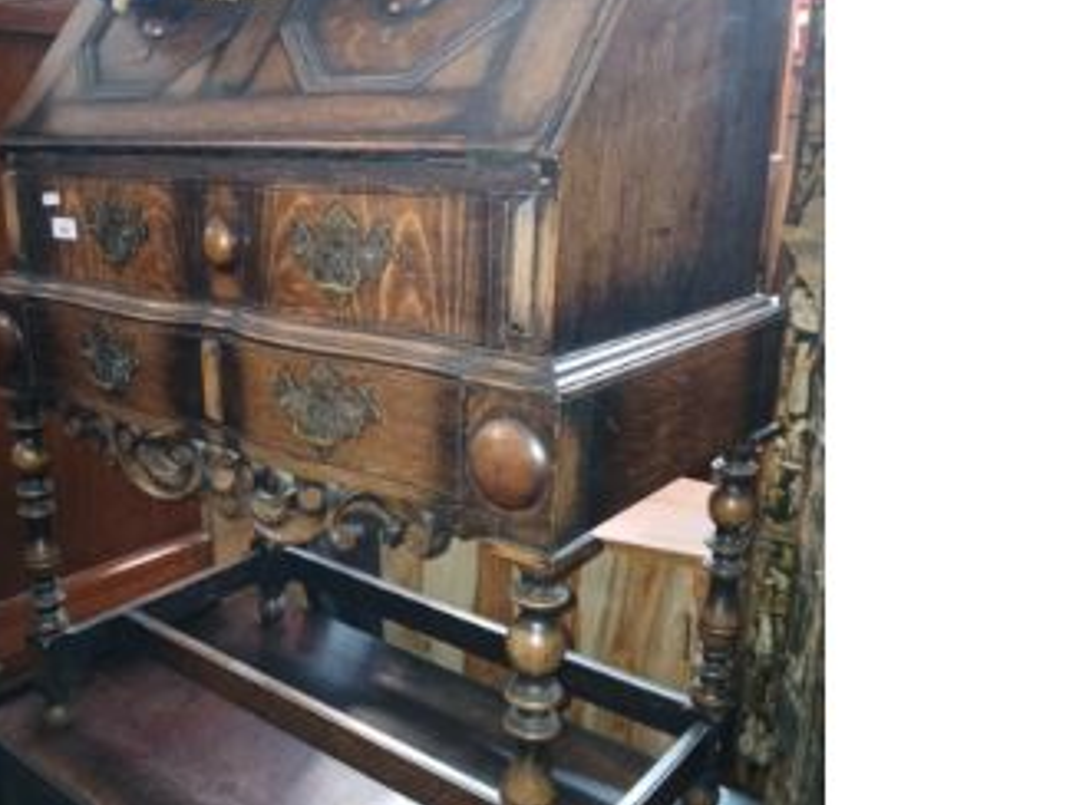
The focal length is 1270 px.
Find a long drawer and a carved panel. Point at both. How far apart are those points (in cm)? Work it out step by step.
Long drawer: at (262, 397), depth ≈ 144.8 cm
Carved panel: at (397, 24), depth ≈ 134.6 cm
Offset across the image ≈ 42.3 cm
Depth offset = 144.8 - 134.6 = 10.2 cm
Distance = sqrt(offset across the image^2 + depth offset^2) = sqrt(42.3^2 + 10.2^2) = 43.5 cm
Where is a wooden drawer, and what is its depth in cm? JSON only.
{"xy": [272, 249], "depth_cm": 140.2}
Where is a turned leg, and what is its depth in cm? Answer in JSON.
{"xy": [526, 800], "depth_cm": 133.7}
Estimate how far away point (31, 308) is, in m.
1.728
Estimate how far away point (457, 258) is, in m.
1.246
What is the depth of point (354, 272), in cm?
133.0
